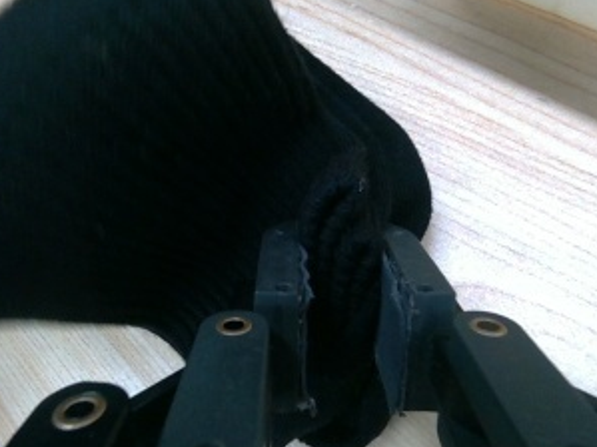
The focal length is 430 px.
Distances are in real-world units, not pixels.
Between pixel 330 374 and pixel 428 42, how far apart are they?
0.350ft

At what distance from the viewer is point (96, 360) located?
0.461ft

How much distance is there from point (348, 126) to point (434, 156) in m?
0.036

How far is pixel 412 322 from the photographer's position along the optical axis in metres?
0.068

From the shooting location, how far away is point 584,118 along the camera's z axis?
0.117 metres

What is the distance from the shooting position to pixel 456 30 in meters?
0.136

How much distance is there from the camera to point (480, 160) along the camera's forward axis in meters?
0.123

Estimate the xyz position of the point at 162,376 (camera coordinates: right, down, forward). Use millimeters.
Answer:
(-39, 44, 124)

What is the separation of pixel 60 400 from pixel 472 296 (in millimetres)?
96

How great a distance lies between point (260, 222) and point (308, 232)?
0.020m

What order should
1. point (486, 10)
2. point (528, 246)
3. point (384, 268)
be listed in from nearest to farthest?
point (384, 268), point (528, 246), point (486, 10)

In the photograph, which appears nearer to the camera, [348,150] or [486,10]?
[348,150]

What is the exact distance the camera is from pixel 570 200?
0.113 meters

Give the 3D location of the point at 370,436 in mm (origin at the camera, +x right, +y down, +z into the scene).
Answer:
(16, 47, 95)

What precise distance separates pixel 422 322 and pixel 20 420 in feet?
0.472

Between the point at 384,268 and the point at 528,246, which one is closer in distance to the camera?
the point at 384,268

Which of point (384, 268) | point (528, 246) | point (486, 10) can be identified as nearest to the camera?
point (384, 268)

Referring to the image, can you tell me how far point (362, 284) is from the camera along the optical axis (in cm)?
8.5

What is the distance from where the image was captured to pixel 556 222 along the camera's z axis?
112mm

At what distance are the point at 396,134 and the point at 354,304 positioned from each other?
0.150 ft

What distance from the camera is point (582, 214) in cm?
11.1

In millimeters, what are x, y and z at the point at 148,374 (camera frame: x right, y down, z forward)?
(-45, 46, 130)

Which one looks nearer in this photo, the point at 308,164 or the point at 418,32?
the point at 308,164
